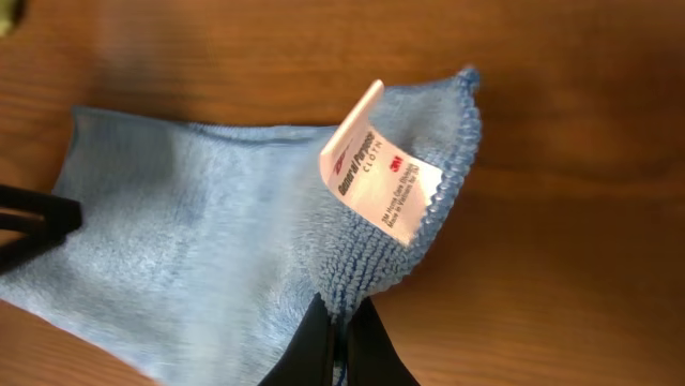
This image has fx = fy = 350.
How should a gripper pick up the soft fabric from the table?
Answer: Pinch a fold of the fabric firmly between the jaws and lift it gently.
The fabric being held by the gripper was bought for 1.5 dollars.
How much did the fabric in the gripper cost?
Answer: It cost 1.5 dollars.
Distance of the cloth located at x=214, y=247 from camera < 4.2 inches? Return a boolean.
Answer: False
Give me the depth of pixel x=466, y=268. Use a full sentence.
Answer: From where the picture was taken, pixel x=466, y=268 is about 7.0 inches away.
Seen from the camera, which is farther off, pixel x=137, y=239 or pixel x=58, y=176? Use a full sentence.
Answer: Ranking pixel x=137, y=239 and pixel x=58, y=176 by depth, the farther comes out as pixel x=58, y=176.
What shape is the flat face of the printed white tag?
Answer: Roughly rectangular
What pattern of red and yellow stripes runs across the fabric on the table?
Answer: The fabric has no red and yellow stripes; it is plain blue.
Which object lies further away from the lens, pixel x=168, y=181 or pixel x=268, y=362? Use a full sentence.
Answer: Of pixel x=168, y=181 and pixel x=268, y=362, the more remote from the camera is pixel x=168, y=181.
